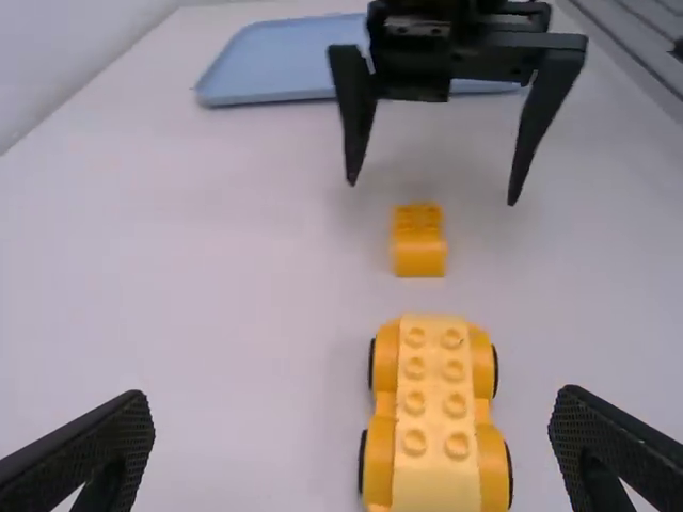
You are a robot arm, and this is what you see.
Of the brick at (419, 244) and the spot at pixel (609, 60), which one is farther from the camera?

spot at pixel (609, 60)

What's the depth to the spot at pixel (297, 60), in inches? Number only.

21.5

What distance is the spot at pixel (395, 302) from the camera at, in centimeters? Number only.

25.6

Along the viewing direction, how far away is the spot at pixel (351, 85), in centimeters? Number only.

23.7

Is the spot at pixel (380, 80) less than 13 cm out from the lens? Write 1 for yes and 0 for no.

0

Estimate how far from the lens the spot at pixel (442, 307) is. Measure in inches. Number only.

9.9

